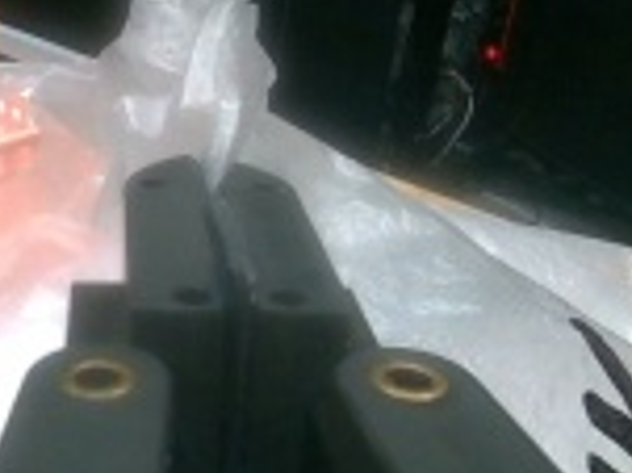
> How much distance separates the camera from the point at 462,416?
A. 7 centimetres B. 14 centimetres
A
> Tell me the distance from the viewpoint to the point at 378,94.
A. 176 centimetres B. 86 centimetres C. 20 centimetres D. 42 centimetres
A
> Does the point at 491,81 lie farther from the camera than the point at 257,387?
A. No B. Yes
B
> Determine whether the point at 600,69 is positioned at a distance of less than 140 centimetres from the camera.
A. No B. Yes
A
> How much is the distance from the point at 491,81 to the point at 378,94?
A. 26 centimetres B. 40 centimetres
B
